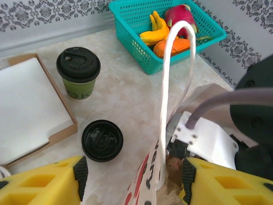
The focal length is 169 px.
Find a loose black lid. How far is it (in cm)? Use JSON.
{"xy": [102, 140], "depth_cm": 37.4}
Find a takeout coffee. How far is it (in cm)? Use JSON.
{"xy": [78, 72], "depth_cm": 32.4}
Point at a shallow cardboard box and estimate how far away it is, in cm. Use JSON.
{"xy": [61, 96], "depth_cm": 37.5}
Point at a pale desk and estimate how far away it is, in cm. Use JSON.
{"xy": [123, 94], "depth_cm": 47.5}
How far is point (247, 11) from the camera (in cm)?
54.7
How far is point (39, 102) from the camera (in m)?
0.37
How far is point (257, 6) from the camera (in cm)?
52.3
